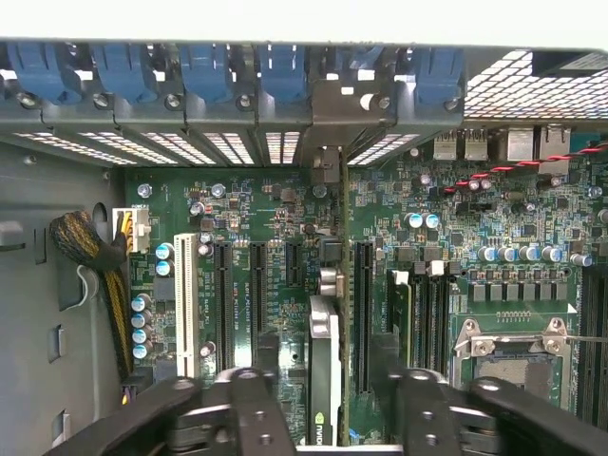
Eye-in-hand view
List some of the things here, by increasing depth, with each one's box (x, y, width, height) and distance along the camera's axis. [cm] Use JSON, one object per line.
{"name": "blue plastic clip", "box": [8, 42, 75, 63], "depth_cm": 9.1}
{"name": "blue plastic clip", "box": [91, 44, 68, 60], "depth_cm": 9.2}
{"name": "blue plastic clip", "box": [180, 45, 53, 58], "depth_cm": 9.3}
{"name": "blue plastic clip", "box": [258, 45, 49, 58], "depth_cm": 9.6}
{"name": "blue plastic clip", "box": [411, 48, 54, 57], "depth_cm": 9.6}
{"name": "black yellow cable bundle", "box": [50, 211, 83, 168], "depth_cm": 14.6}
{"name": "white power connector", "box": [112, 208, 39, 46], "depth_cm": 20.0}
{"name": "white expansion slot", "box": [174, 234, 26, 143], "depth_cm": 20.3}
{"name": "silver capacitor", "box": [131, 294, 21, 19], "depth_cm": 21.1}
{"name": "silver capacitor", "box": [131, 310, 21, 19], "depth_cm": 21.1}
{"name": "black expansion slot", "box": [214, 242, 20, 129], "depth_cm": 21.1}
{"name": "black expansion slot", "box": [249, 242, 18, 124], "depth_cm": 21.4}
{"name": "black expansion slot", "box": [285, 242, 18, 46], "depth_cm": 21.6}
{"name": "black expansion slot", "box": [353, 242, 20, 149], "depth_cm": 21.7}
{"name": "silver capacitor", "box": [498, 247, 17, 15], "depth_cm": 22.2}
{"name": "silver capacitor", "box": [478, 246, 19, 16], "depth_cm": 22.2}
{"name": "silver capacitor", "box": [542, 246, 20, 16], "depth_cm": 22.3}
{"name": "green computer motherboard", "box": [126, 155, 482, 290], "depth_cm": 22.6}
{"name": "silver capacitor", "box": [570, 254, 23, 13], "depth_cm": 22.8}
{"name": "black expansion slot", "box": [577, 265, 31, 165], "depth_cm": 23.3}

